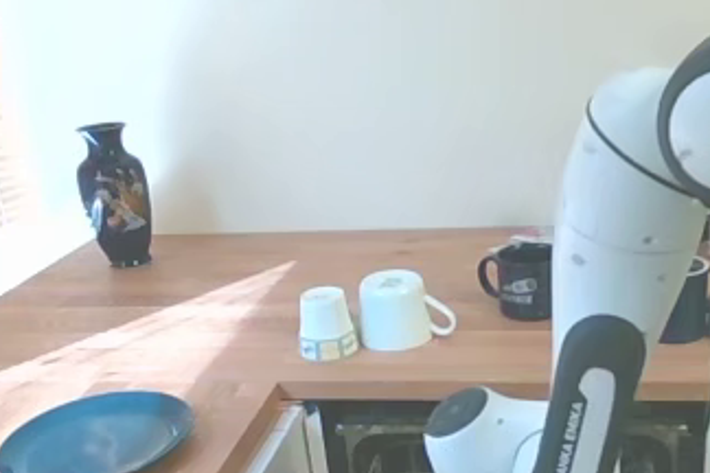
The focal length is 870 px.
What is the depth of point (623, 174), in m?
0.615
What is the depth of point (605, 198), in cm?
63.0
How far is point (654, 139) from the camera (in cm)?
59.8
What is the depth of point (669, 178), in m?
0.607
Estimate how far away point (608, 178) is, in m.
0.624
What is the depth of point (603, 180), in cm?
62.7
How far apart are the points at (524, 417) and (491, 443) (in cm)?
3.9
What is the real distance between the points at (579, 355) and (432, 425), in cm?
20.8
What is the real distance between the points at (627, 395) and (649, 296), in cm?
7.6
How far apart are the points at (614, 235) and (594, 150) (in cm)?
6.4
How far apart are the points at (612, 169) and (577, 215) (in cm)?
5.4
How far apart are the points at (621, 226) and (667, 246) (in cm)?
3.9
